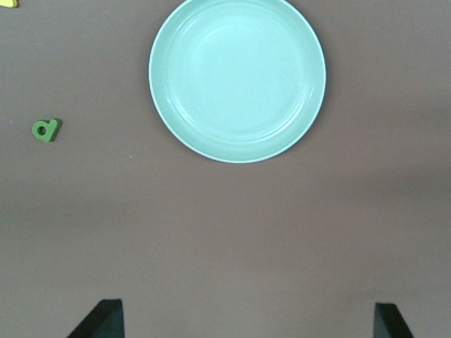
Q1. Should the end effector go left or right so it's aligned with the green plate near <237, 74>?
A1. Left.

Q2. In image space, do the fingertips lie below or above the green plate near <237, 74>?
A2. Below.

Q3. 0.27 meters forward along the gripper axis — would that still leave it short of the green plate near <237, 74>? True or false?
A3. True.

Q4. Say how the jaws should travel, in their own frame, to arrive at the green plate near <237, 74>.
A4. Left: 0.036 meters, up: 0.117 meters, forward: 0.351 meters.

